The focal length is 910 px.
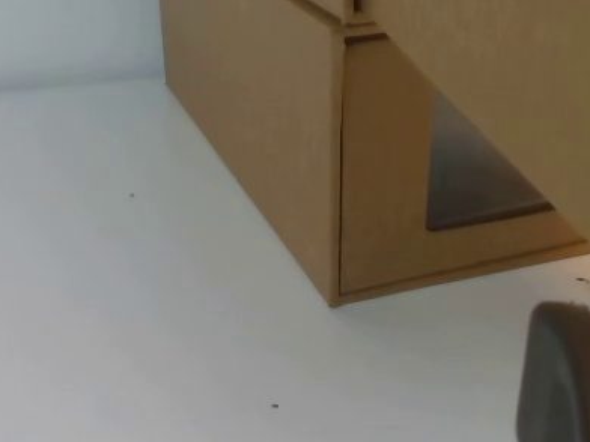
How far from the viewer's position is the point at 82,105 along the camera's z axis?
2.247 feet

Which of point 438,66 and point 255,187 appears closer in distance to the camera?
point 438,66

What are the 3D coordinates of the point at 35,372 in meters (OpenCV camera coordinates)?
(-0.116, 0.067, 0.405)

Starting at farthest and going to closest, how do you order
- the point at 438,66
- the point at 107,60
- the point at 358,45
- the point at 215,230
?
1. the point at 107,60
2. the point at 215,230
3. the point at 358,45
4. the point at 438,66

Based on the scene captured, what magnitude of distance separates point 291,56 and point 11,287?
186 mm

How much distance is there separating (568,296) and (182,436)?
207mm

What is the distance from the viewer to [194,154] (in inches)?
23.94

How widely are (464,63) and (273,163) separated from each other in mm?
207

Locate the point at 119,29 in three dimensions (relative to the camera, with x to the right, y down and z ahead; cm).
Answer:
(-13.4, -14.8, 68.9)

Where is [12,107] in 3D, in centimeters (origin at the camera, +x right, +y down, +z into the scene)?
(-21.5, -8.6, 68.2)

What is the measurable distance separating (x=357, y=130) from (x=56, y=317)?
0.564 feet

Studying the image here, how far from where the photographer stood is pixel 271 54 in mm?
462

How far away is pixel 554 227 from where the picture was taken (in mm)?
479

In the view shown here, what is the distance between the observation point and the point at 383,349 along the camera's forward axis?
0.422 m

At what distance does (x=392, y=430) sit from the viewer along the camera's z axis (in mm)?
376

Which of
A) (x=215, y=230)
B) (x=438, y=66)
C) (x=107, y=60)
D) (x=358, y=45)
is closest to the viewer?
(x=438, y=66)

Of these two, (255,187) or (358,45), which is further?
(255,187)

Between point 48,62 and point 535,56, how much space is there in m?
0.503

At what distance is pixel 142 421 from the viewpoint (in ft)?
1.242

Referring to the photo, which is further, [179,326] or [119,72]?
[119,72]

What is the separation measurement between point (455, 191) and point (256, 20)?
0.138 m

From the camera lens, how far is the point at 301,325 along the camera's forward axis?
43.8cm

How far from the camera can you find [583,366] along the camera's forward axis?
0.100 metres
